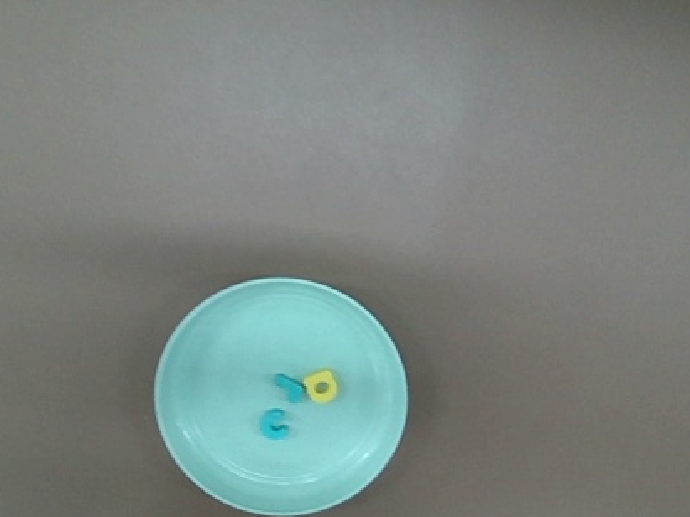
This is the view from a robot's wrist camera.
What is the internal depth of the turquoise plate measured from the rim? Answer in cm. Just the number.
1.9

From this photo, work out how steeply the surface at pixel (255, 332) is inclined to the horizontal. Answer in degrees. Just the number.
2

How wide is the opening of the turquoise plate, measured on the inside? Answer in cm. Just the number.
18.6

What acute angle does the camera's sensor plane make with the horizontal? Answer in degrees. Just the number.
8

